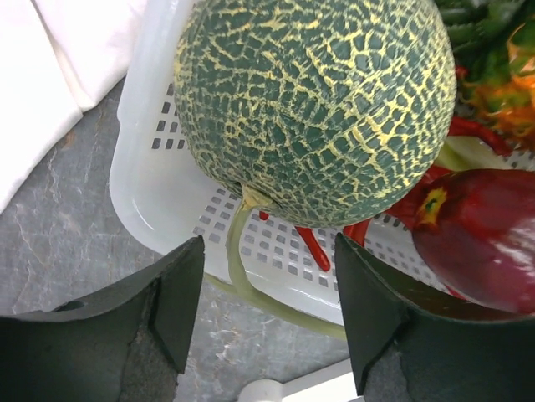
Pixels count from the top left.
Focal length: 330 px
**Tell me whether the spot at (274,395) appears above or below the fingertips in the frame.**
Below.

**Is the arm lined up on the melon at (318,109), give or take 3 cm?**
No.

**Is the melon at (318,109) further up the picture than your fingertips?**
Yes.

